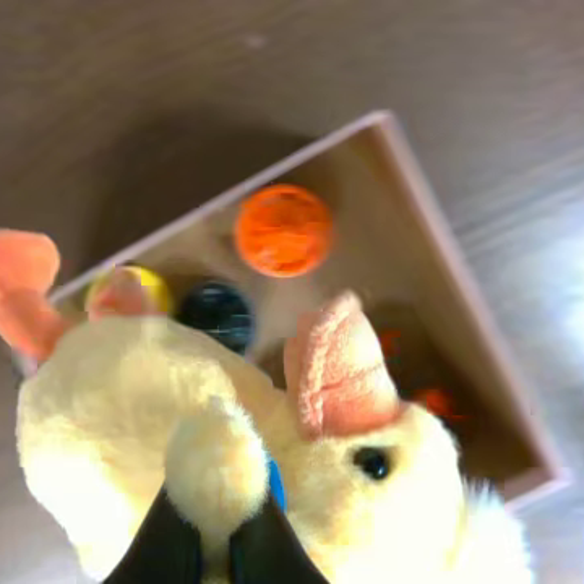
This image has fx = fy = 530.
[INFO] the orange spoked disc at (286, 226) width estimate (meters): 0.054
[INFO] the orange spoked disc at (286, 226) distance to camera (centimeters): 29.7
